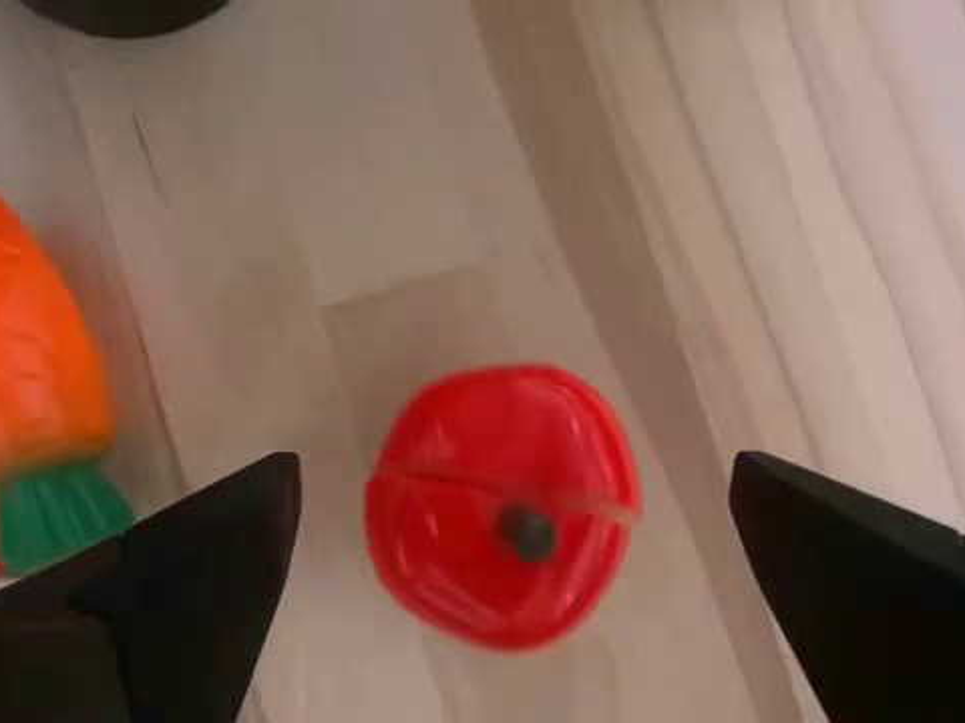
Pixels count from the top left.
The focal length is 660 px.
1. displacement to the glossy red fruit, fingertip origin, gripper axes
Roughly is fine.
left: 0cm, down: 1cm, forward: 1cm
